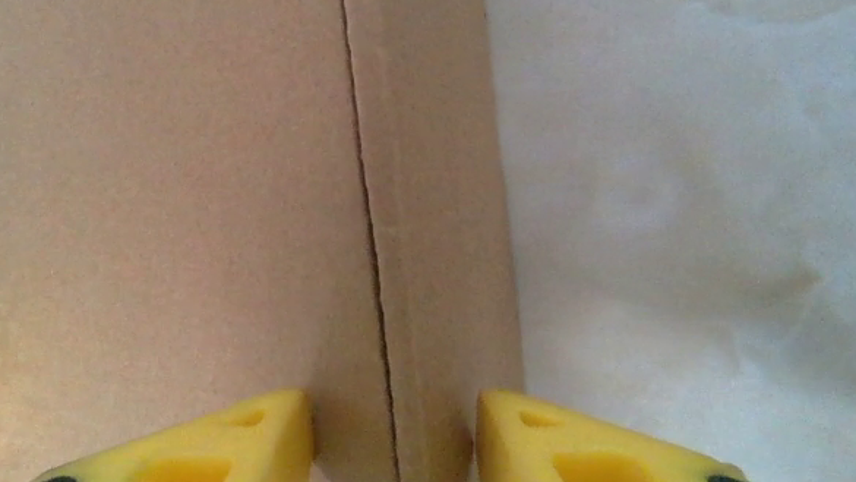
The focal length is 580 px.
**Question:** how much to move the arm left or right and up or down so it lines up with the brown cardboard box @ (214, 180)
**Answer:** Relative to where the gripper currently aims, the brown cardboard box lies 3.0 cm left and 3.4 cm up.

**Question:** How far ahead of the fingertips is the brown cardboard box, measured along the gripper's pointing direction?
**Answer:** The along-axis distance from the fingertips to the brown cardboard box works out to 1.9 cm.

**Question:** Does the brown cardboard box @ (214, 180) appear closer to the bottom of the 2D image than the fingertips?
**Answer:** No.

